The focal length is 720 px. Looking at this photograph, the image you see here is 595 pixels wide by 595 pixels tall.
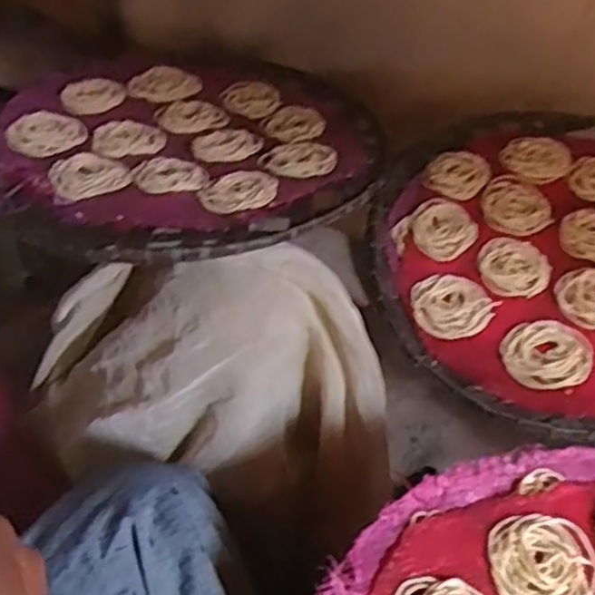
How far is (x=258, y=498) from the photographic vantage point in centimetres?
60.0

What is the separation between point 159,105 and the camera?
0.825 metres

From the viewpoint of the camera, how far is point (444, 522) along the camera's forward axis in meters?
0.447

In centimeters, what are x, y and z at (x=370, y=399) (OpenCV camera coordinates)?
(6.5, 9.2, 64.1)

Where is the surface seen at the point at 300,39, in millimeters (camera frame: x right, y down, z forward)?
(6, -497, 1407)

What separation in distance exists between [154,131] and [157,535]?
46.7 cm

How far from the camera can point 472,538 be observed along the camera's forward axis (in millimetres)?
442

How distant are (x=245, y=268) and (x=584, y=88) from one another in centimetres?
64.9

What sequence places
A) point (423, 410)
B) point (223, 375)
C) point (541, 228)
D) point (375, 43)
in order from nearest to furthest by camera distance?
point (223, 375) → point (541, 228) → point (423, 410) → point (375, 43)

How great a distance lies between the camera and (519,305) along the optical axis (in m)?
0.672

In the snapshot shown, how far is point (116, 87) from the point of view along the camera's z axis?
2.703 ft

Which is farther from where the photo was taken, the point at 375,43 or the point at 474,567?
the point at 375,43

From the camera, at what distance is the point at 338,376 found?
62.6cm

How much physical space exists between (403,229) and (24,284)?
0.743 meters

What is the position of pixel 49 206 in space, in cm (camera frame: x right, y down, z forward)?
(-22.1, -8.1, 65.0)

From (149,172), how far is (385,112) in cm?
53.3

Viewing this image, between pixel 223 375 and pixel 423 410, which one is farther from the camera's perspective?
pixel 423 410

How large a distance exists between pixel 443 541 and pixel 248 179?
0.390 metres

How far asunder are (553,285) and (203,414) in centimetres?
35.5

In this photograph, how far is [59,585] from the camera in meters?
0.427

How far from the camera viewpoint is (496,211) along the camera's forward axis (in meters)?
0.743

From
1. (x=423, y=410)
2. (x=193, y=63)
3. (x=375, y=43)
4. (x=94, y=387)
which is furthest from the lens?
(x=375, y=43)

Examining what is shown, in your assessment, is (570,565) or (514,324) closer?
(570,565)
